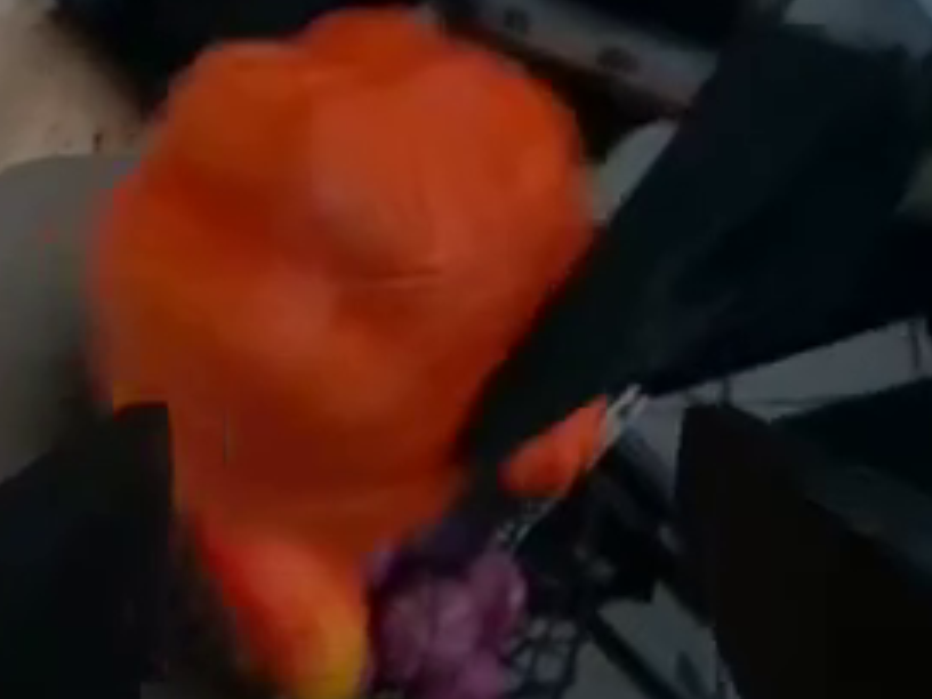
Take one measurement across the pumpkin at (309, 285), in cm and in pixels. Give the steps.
Real size ≈ 5.3 cm
Edges: (122, 189), (485, 375)
Size in the image = √((485 - 122)² + (375 - 189)²) = 408 px
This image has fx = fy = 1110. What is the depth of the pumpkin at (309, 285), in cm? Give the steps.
Distance = focal length × real size / size in the image = 1110 × 5.3 / 408 = 14.4 cm
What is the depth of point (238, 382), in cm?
13.6
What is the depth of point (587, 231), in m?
0.158
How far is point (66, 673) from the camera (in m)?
0.075
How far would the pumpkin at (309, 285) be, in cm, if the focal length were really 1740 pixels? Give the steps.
Distance = focal length × real size / size in the image = 1740 × 5.3 / 408 = 22.6 cm
